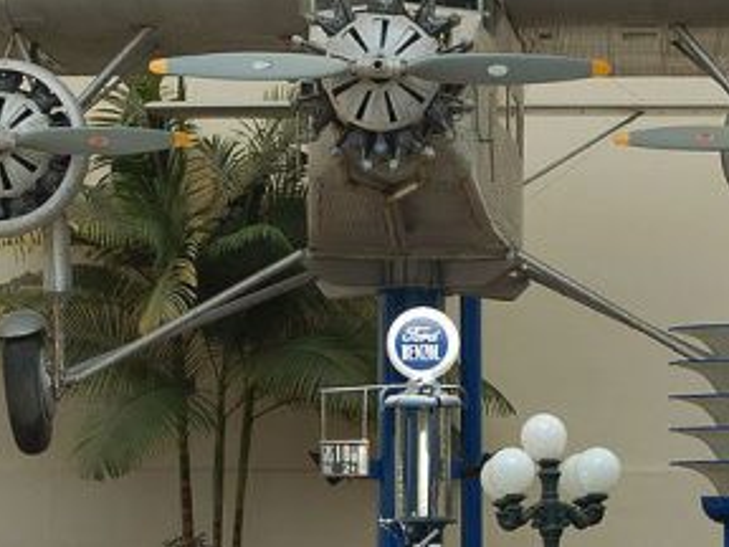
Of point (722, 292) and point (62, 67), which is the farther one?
point (722, 292)

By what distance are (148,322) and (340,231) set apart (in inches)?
138

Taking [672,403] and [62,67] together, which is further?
[672,403]

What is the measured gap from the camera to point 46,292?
16.9m

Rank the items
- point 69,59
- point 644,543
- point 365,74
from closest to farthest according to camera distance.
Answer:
point 365,74 < point 69,59 < point 644,543

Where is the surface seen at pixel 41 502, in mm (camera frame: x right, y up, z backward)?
(-3075, -2181, -22326)

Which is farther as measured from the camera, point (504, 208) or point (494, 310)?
point (494, 310)

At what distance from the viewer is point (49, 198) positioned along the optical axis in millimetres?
16450

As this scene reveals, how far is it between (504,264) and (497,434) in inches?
220

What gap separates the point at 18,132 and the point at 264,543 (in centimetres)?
720

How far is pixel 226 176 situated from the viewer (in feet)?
68.7

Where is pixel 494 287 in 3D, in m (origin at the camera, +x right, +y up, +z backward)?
(0.99, -0.11, -17.73)

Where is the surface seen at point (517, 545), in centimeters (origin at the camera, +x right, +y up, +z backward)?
(148, -263, -2258)

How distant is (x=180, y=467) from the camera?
68.7ft

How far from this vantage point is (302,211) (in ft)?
68.6

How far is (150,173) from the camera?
20.5m

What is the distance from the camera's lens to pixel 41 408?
16687mm

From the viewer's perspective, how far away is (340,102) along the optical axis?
15.1 m

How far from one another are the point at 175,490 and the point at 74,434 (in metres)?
1.10

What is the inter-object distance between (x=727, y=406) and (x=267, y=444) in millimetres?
6493

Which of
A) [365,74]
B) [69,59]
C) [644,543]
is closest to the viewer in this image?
[365,74]

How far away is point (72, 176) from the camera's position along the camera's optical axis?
16410 mm

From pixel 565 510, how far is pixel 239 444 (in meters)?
10.9
